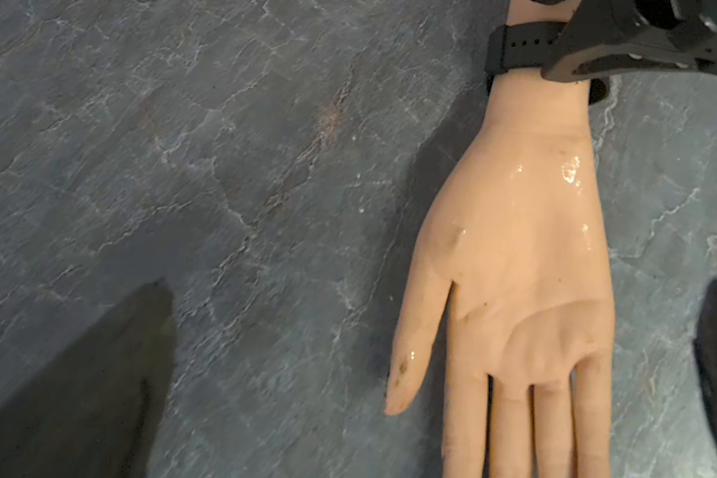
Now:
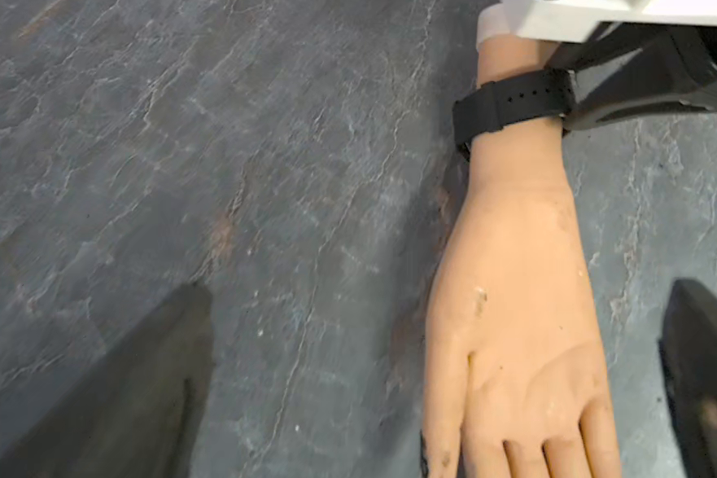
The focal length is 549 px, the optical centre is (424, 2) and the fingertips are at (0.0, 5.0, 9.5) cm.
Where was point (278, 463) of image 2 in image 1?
[373, 325]
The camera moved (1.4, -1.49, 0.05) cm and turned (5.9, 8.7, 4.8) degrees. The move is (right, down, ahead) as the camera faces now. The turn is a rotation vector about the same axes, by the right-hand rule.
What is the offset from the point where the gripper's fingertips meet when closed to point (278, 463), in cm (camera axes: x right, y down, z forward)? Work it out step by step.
Match in image 1: (373, 325)
Lens distortion: small, but non-square pixels can throw off triangulation
Depth by eye ≈ 22.9 cm
Right of the camera ≈ -6.1 cm
Down from the camera ≈ 18.1 cm
From the fingertips = (right, down, depth) - fingertips = (-6.1, 18.1, 22.9) - (0.0, 5.0, 9.5) = (-6.1, 13.1, 13.4) cm
Would the fingertips close on that exact spot? no
